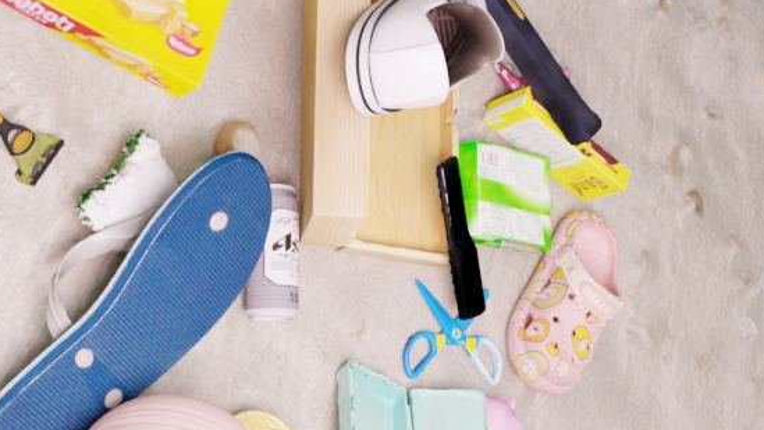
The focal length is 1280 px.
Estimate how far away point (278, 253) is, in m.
1.019
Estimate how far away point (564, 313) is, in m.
1.168
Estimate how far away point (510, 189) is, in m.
1.188
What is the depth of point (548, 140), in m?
1.238
